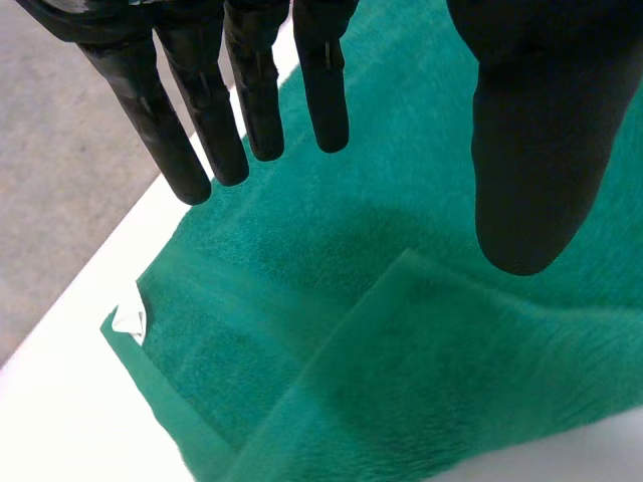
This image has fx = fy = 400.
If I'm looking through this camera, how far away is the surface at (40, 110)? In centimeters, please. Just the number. 51.2
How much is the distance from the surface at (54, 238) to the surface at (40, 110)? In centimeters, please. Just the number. 17.1
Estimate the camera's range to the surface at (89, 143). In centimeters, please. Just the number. 55.2
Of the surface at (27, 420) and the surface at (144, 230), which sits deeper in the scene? surface at (144, 230)
